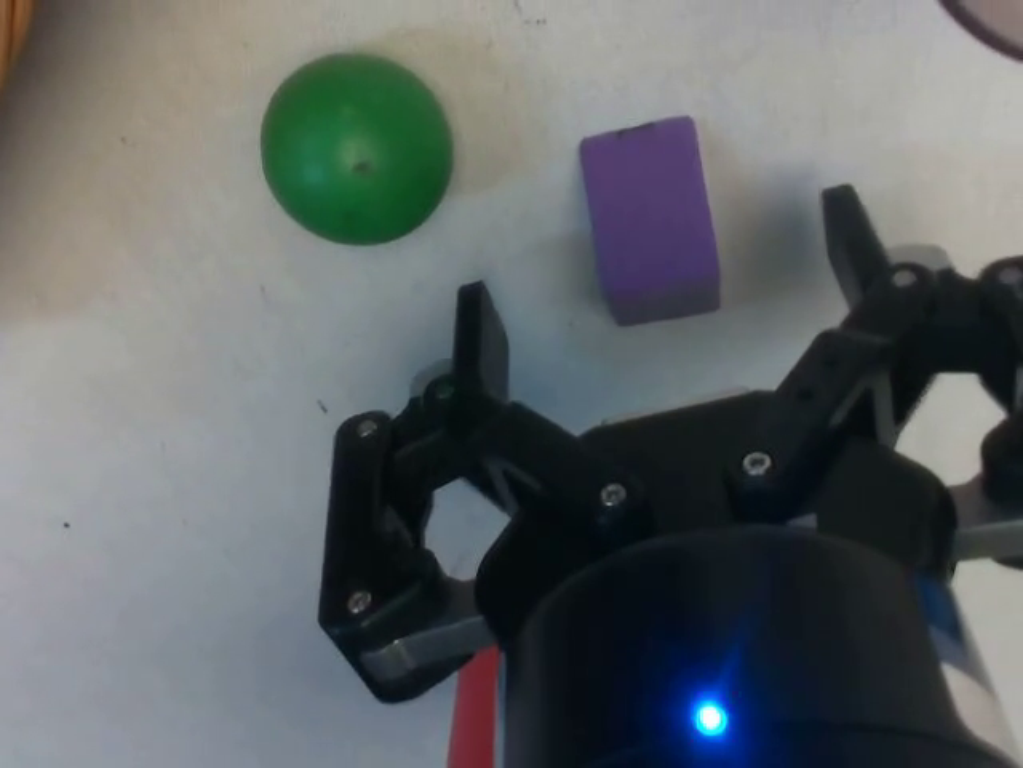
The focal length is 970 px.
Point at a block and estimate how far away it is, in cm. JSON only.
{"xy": [648, 218], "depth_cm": 23.7}
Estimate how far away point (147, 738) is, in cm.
43.2
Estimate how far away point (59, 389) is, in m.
0.308
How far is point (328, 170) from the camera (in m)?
0.213
